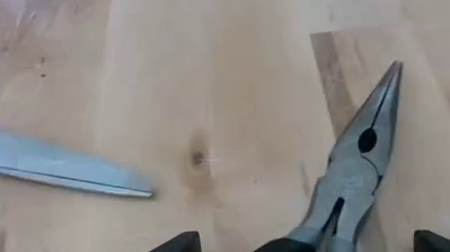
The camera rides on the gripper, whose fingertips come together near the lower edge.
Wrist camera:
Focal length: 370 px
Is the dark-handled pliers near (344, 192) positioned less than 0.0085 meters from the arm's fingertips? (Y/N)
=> N
